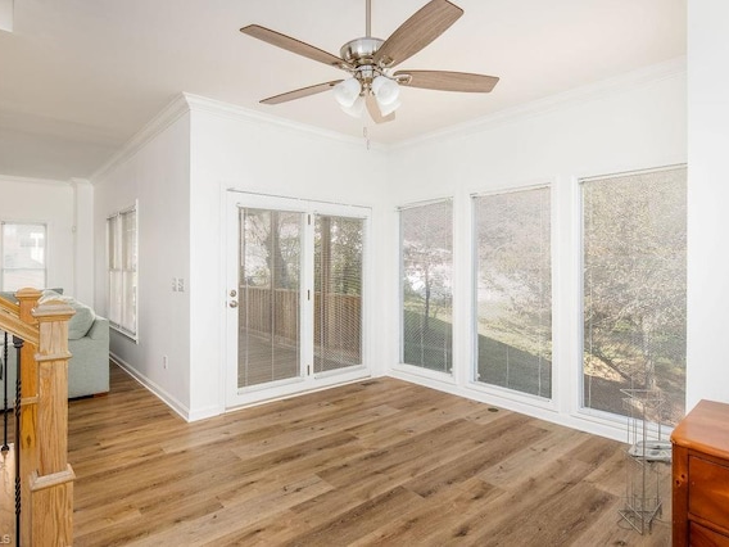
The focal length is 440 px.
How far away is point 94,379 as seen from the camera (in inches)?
163

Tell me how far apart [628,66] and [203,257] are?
3.50 metres

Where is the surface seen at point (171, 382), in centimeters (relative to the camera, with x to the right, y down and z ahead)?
(-174, 98, 397)

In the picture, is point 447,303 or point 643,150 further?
point 447,303

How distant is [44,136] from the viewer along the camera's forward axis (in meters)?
4.65

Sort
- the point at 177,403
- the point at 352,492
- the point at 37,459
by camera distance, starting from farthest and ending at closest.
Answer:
the point at 177,403 > the point at 352,492 > the point at 37,459

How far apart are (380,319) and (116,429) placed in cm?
276

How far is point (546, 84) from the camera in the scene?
10.9ft

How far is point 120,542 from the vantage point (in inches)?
80.7

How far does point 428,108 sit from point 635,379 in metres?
2.70

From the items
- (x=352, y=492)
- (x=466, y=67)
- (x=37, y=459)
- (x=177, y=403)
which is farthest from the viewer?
(x=177, y=403)

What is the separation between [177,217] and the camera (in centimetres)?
383

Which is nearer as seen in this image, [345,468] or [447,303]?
[345,468]

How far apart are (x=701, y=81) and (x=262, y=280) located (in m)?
3.35

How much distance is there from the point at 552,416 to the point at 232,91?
368 cm

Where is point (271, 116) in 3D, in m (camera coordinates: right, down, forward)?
(-0.85, -1.44, 4.01)

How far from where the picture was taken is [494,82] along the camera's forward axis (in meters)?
2.19

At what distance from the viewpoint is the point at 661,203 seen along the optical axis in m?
3.09

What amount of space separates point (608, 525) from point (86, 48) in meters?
4.06

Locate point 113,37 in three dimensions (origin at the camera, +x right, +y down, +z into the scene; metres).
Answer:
(-1.51, -1.42, 2.65)

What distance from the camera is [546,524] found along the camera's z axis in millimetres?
2232

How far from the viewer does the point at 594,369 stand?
3.43 m
